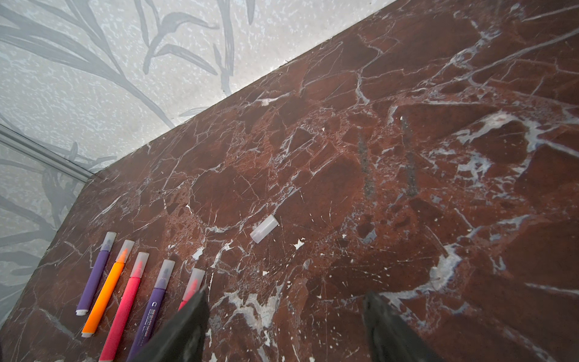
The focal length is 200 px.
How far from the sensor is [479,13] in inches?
11.78

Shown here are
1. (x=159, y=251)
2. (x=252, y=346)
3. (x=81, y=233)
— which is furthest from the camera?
(x=81, y=233)

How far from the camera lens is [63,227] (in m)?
0.55

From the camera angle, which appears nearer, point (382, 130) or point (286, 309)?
point (286, 309)

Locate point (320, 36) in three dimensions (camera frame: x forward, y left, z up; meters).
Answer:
(0.470, -0.069, 0.306)

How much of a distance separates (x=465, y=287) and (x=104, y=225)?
626 mm

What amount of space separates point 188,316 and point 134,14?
0.56m

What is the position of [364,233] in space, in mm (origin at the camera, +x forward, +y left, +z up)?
(214, -77, -51)

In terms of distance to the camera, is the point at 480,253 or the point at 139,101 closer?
the point at 480,253

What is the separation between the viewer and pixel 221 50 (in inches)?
18.58

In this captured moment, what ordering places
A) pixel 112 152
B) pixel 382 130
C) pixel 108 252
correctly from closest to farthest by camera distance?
pixel 382 130 < pixel 108 252 < pixel 112 152

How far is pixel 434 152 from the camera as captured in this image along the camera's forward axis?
0.743 ft

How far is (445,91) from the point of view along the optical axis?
10.20 inches

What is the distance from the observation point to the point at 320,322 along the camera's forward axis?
190mm

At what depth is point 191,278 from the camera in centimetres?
25.9

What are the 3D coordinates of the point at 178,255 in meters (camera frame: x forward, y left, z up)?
(0.308, 0.170, -0.107)

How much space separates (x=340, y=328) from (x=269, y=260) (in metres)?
0.10

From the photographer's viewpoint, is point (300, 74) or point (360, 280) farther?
point (300, 74)

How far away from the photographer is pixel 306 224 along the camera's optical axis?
246 mm

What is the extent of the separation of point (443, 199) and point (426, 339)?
113 millimetres

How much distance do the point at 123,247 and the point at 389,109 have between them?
1.582 feet

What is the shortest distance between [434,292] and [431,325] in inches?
0.90

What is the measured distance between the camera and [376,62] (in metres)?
0.34
